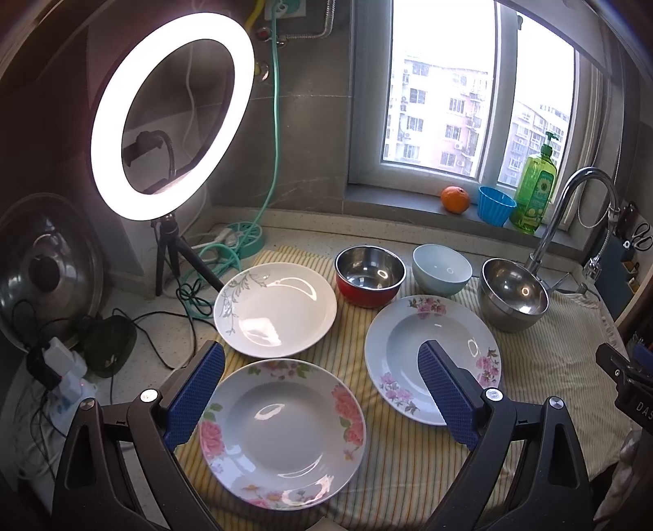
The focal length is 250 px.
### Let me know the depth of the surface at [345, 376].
around 11.9 inches

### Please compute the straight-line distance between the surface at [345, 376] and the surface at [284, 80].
around 21.4 inches

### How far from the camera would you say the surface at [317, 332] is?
around 13.1 inches

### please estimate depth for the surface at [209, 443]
around 8.0 inches

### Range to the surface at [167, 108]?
around 14.1 inches

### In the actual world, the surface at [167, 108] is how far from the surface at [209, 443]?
around 22.5 inches

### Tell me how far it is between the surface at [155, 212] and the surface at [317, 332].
around 10.5 inches

